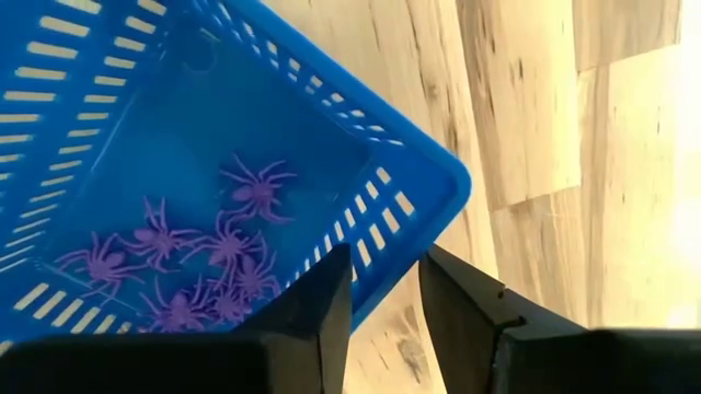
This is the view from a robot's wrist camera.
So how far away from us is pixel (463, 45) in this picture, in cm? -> 13.7
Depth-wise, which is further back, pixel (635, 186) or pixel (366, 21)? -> pixel (635, 186)
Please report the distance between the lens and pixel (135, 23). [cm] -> 12.2
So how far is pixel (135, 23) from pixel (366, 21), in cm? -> 8.1
